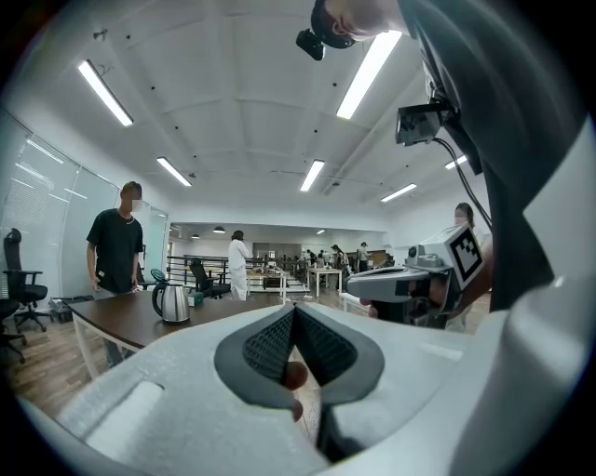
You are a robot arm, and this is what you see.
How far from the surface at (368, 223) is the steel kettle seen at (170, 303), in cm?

roughly 592.2 cm

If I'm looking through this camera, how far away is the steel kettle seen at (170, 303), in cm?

54.9 cm.

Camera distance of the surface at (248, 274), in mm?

Maybe 2984 mm.

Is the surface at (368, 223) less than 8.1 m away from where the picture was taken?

Yes

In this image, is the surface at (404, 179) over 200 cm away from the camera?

Yes

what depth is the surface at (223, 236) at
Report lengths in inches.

The camera is 226.7 in from the surface at (223, 236).

